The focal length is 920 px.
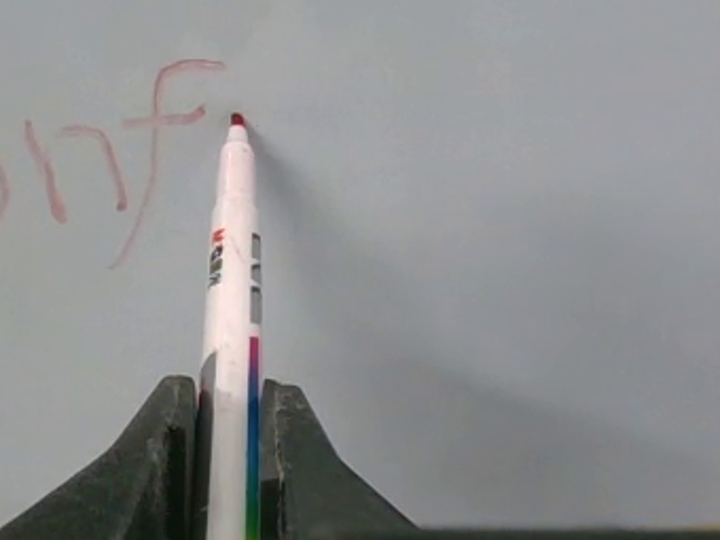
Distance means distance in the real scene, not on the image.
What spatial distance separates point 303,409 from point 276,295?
0.107 m

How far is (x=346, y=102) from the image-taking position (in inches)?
8.31

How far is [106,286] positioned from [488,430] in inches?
4.74

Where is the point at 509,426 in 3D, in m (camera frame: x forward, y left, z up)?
(0.276, -0.043, -0.047)

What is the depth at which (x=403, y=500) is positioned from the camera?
0.287m

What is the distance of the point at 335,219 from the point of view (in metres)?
0.228

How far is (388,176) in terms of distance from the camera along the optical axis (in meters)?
0.223

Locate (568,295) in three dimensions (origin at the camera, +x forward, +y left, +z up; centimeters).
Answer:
(25.2, -5.5, -0.7)

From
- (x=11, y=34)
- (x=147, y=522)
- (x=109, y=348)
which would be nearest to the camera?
(x=147, y=522)

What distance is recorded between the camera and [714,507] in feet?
1.022

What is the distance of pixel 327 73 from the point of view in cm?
20.7

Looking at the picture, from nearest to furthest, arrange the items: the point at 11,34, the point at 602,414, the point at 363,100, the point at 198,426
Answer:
the point at 198,426 < the point at 11,34 < the point at 363,100 < the point at 602,414

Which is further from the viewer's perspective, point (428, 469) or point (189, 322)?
point (428, 469)

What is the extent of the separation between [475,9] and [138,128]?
0.079m

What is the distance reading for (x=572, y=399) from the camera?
27.4 cm

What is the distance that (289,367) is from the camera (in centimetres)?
25.1

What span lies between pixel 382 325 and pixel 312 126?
0.203ft

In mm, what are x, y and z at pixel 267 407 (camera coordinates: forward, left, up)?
(136, 14, -21)

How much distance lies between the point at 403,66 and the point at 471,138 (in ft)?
0.083

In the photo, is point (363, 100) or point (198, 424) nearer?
point (198, 424)

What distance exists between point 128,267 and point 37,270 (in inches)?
0.89

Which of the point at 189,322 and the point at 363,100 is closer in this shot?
the point at 363,100

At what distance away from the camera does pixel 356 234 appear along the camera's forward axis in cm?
23.1
